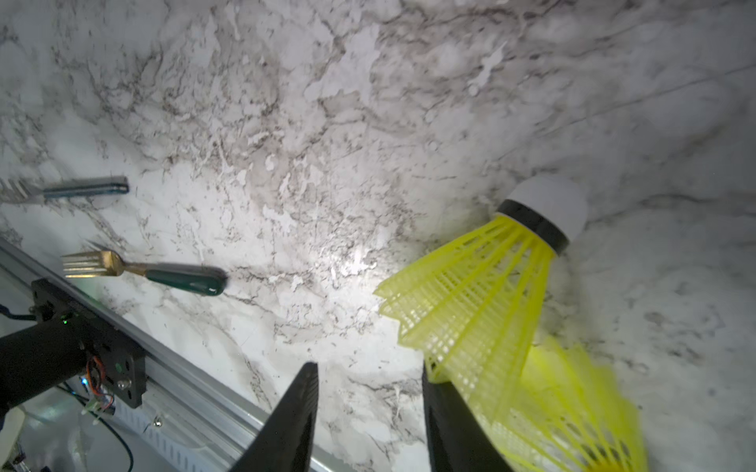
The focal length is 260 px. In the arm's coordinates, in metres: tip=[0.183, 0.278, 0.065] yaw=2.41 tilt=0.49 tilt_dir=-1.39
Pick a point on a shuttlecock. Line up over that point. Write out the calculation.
Shuttlecock: pixel (571, 425)
Going straight down, the gripper lands at: (408, 311)
Gap right in the picture ~ 0.077 m
Gap up in the picture ~ -0.037 m
Picture right, in the arm's axes = (cos(yaw), sin(yaw)) = (cos(2.41), sin(2.41)) = (-0.744, 0.668)
Picture up, in the arm's axes = (-sin(yaw), cos(yaw)) = (-0.668, -0.744)
Move = gap right * picture right + gap up * picture up = 0.077 * (-0.744, 0.668) + (-0.037) * (-0.668, -0.744) = (-0.033, 0.079) m
Target = tip + move = (0.183, 0.278) + (-0.033, 0.079) = (0.150, 0.357) m
Distance to move = sqrt((-0.033)**2 + 0.079**2) = 0.086 m
Lined up before the move (within 0.02 m)? 0.086 >= 0.02, so no
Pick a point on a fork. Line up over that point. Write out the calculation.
Fork: pixel (103, 262)
Going straight down, the gripper lands at: (408, 311)
Gap right in the picture ~ -0.293 m
Gap up in the picture ~ -0.009 m (measured in the arm's xy plane; from this camera angle, the point appears above the landing spot)
Picture right, in the arm's axes = (cos(yaw), sin(yaw)) = (cos(2.41), sin(2.41)) = (-0.744, 0.668)
Picture up, in the arm's axes = (-sin(yaw), cos(yaw)) = (-0.668, -0.744)
Move = gap right * picture right + gap up * picture up = -0.293 * (-0.744, 0.668) + (-0.009) * (-0.668, -0.744) = (0.224, -0.189) m
Target = tip + move = (0.183, 0.278) + (0.224, -0.189) = (0.407, 0.089) m
Distance to move = sqrt(0.224**2 + (-0.189)**2) = 0.293 m
Lined up before the move (within 0.02 m)? 0.293 >= 0.02, so no
